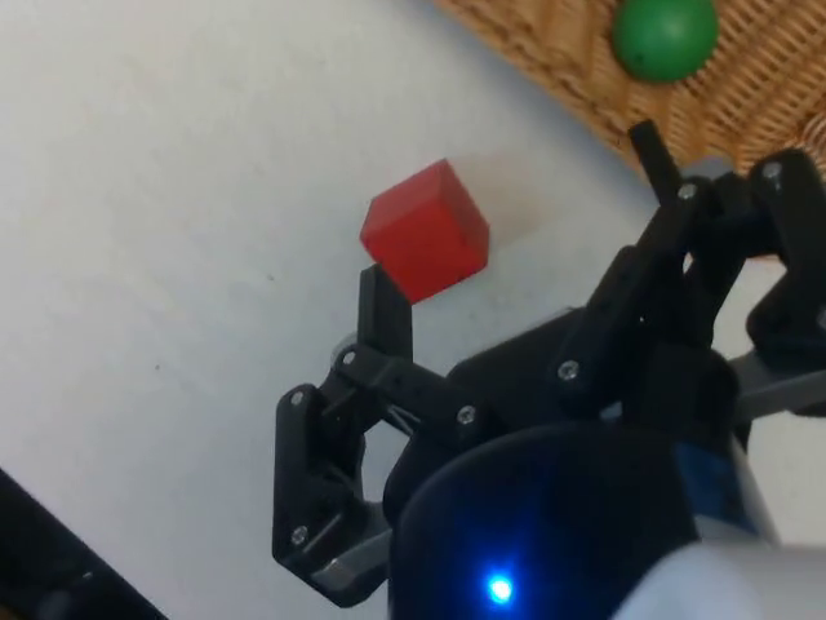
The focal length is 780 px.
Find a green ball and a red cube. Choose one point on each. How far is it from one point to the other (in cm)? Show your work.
Green ball: at (664, 35), depth ≈ 33.9 cm
Red cube: at (423, 229), depth ≈ 39.2 cm
Offset in the image plane ≈ 12.7 cm
Depth offset = 39.2 - 33.9 = 5.3 cm
Distance = √(offset in the image plane² + depth offset²) = √(12.7² + 5.3²) = 13.8 cm
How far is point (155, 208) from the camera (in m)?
0.46
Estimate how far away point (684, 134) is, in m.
0.37
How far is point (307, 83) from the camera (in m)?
0.41
